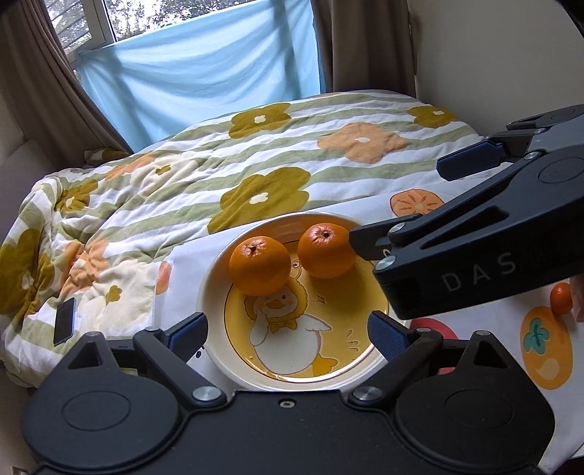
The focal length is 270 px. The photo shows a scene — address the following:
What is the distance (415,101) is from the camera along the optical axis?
1029 mm

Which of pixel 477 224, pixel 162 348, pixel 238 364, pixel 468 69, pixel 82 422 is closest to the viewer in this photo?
pixel 82 422

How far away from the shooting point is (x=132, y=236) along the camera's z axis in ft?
2.347

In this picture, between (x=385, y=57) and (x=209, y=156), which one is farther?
(x=385, y=57)

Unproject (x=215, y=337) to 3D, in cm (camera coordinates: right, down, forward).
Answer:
(-6.5, 7.4, 22.9)

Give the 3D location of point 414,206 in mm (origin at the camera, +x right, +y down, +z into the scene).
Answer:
(170, -63, 331)

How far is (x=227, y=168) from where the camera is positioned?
856mm

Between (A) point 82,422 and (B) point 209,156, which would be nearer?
(A) point 82,422

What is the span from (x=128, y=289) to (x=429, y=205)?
0.639 m

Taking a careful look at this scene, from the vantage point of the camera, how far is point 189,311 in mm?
278

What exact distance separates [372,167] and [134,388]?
0.767m

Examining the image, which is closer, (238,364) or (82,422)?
(82,422)

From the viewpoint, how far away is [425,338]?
8.9 cm

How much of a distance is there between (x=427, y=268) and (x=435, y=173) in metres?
0.722

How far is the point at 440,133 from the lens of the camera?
0.780m

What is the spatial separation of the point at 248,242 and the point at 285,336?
0.313ft

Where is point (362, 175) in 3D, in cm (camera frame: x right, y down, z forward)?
(20.2, -20.9, 68.8)

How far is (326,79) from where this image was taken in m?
1.272

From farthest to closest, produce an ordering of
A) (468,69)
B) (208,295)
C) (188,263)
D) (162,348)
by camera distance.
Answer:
(468,69) > (188,263) > (208,295) > (162,348)

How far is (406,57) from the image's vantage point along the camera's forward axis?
3.523 ft

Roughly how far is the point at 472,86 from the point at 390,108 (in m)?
0.426

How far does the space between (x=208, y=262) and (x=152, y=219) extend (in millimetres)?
532

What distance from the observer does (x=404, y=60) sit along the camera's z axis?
1.096 meters
